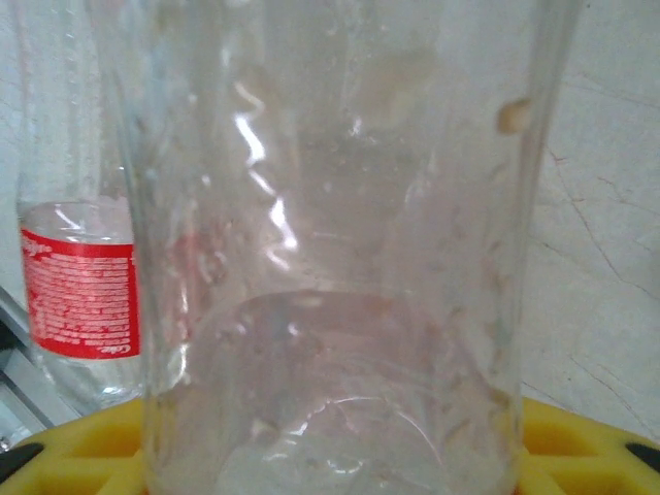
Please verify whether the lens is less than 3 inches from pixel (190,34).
no
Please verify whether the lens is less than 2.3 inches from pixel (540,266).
no
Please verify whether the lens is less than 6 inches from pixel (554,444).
yes
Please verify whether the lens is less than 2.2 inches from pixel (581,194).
no
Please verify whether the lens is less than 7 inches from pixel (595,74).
yes
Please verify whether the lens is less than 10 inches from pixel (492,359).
yes
